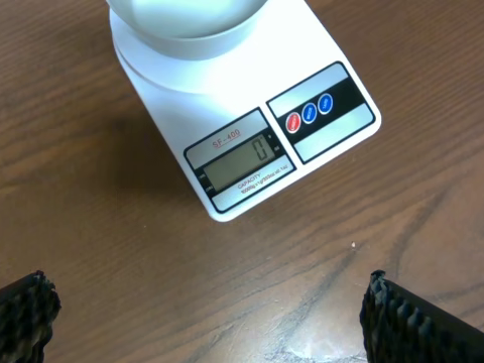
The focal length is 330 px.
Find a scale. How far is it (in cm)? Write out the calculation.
Pixel: (261, 110)
Endpoints: (156, 124), (321, 25)
Size in the image = √((321 - 156)² + (124 - 25)²) = 192 px
Actual size ≈ 15.0 cm
Depth = focal length × actual size / size in the image = 330 × 15.0 / 192 = 25.8 cm
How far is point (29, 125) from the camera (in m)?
0.276
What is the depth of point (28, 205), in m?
0.265
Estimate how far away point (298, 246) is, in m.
0.249
